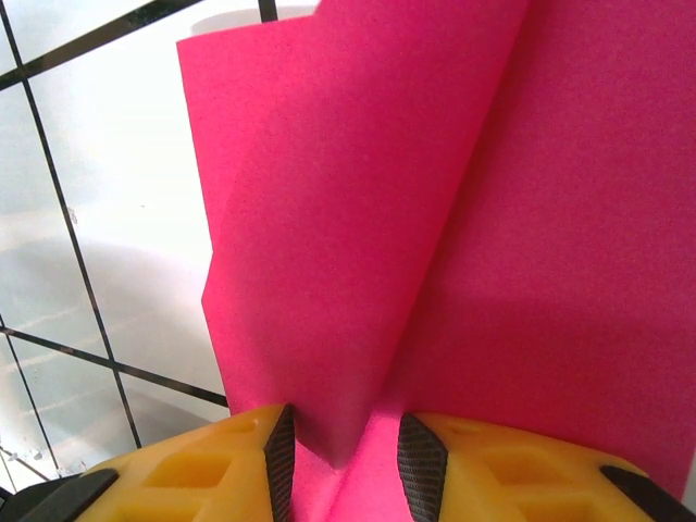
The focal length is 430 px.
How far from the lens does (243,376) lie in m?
0.109

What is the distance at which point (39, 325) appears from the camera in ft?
0.598

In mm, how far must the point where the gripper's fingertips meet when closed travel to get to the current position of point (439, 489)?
24

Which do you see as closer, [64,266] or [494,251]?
[494,251]

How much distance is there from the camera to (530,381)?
7.1 centimetres

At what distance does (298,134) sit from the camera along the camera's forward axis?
0.262ft

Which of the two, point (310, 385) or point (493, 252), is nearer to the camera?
point (493, 252)

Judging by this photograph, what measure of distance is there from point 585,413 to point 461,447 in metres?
0.020

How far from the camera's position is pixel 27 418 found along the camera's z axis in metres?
0.234

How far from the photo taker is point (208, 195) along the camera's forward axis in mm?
98

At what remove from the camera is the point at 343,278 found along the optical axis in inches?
3.19

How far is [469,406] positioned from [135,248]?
10.0 centimetres

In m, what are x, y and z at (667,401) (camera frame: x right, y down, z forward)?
(0.046, 0.019, 0.061)

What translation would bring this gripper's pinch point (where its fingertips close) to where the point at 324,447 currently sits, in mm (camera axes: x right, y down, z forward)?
(-7, 8, 6)

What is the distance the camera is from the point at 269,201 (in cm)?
8.8

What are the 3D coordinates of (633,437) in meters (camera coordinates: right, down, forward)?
(0.044, 0.026, 0.065)

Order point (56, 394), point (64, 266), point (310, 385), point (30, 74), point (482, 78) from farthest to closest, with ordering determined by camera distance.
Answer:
point (56, 394) > point (64, 266) > point (30, 74) > point (310, 385) > point (482, 78)

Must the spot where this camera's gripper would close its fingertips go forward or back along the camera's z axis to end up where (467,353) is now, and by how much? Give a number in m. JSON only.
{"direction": "back", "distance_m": 0.018}

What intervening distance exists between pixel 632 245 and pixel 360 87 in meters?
0.047

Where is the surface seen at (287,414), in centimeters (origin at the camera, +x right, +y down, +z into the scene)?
(-1.3, 3.2, 9.1)

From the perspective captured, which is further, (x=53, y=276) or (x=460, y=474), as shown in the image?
(x=53, y=276)

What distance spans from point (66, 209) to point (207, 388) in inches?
2.93

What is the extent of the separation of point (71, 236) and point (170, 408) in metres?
0.066

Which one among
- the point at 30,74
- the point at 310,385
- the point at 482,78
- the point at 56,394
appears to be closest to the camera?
the point at 482,78

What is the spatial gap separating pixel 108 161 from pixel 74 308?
0.230 feet

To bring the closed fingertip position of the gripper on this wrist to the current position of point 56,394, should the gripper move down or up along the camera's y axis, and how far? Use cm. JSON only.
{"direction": "down", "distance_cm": 2.6}

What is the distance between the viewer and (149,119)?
0.103 m
